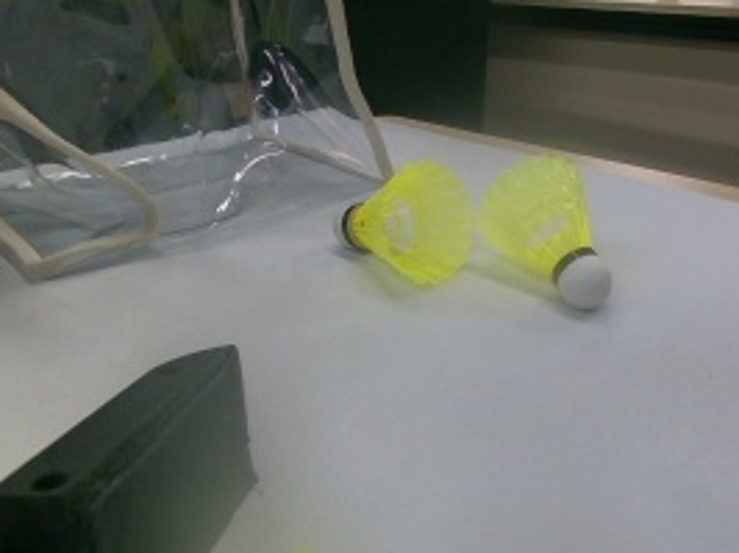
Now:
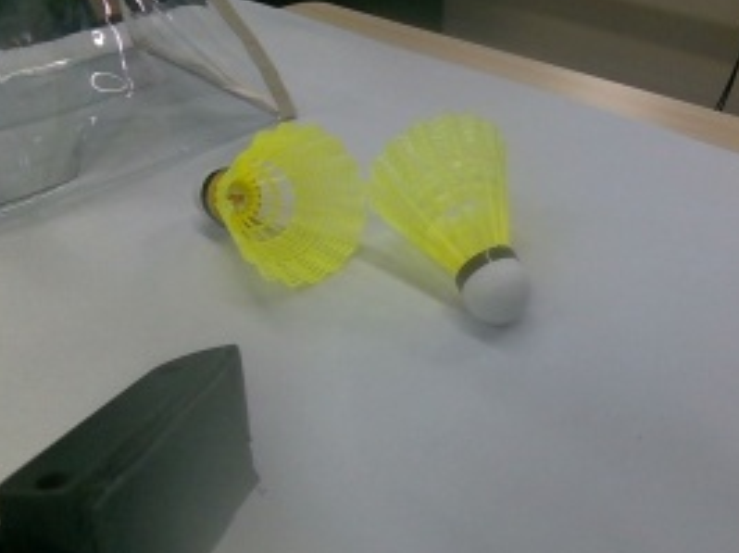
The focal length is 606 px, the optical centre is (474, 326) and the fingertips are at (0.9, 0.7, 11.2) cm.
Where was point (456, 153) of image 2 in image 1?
[549, 182]
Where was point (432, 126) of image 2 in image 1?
[530, 162]
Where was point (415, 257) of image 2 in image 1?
[512, 269]
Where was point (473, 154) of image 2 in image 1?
[562, 183]
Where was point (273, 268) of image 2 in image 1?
[402, 271]
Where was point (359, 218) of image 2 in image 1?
[467, 240]
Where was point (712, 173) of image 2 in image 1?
out of view
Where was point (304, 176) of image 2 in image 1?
[423, 208]
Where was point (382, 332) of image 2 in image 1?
[492, 314]
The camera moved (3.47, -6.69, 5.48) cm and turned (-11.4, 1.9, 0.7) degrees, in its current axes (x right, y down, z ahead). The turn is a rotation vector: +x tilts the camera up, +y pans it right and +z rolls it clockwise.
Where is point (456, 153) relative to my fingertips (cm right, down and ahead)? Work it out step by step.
In image 1: (549, 182)
Lens distortion: small
With the camera's turn undone = (549, 182) rotated by (11.4, -1.9, -0.7) degrees = (531, 46)
Disparity in y = 46 - 153 = -107 px
Pixels from centre = 46 - 326 = -280 px
Depth = (focal length * move down - pixels from centre * move ahead) / disparity = (606 * (-6.69) - (-280) * 5.48) / (-107) = (-4054.14 - (-1534.4)) / (-107) = -2519.74 / (-107) = 23.5 cm
Right of the camera = (x - centre x) * depth / focal length = (456 - 474) * 23.5 / 606 = -0.7 cm
Down from the camera = (y - centre y) * depth / focal length = (153 - 326) * 23.5 / 606 = -6.7 cm
Offset = (right, down, depth) - fingertips = (-0.7, -6.7, 23.5) - (0.9, 0.7, 11.2) = (-1.6, -7.4, 12.3) cm
Between the fingers? no
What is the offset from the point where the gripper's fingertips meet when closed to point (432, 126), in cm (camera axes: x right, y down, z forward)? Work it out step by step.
In image 1: (530, 162)
Lens distortion: small
With the camera's turn undone = (530, 162) rotated by (11.4, -1.9, -0.7) degrees = (510, 23)
Disparity in y = 23 - 126 = -103 px
Pixels from centre = 23 - 326 = -303 px
Depth = (focal length * move down - pixels from centre * move ahead) / disparity = (606 * (-6.69) - (-303) * 5.48) / (-103) = (-4054.14 - (-1660.44)) / (-103) = -2393.7 / (-103) = 23.2 cm
Right of the camera = (x - centre x) * depth / focal length = (432 - 474) * 23.2 / 606 = -1.6 cm
Down from the camera = (y - centre y) * depth / focal length = (126 - 326) * 23.2 / 606 = -7.7 cm
Offset = (right, down, depth) - fingertips = (-1.6, -7.7, 23.2) - (0.9, 0.7, 11.2) = (-2.5, -8.4, 12.0) cm
Between the fingers? no
